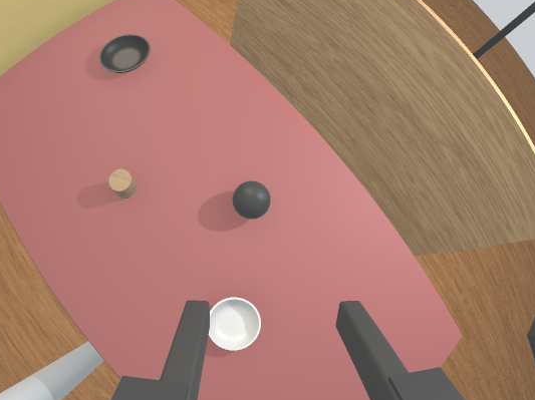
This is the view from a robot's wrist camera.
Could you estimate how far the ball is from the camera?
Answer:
41.8 centimeters.
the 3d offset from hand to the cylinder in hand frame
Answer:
Left 18.4 centimeters, up 3.1 centimeters, forward 28.6 centimeters.
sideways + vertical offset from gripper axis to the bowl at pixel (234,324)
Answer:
Left 2.5 centimeters, down 17.6 centimeters.
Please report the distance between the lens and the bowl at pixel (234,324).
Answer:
44.0 centimeters.
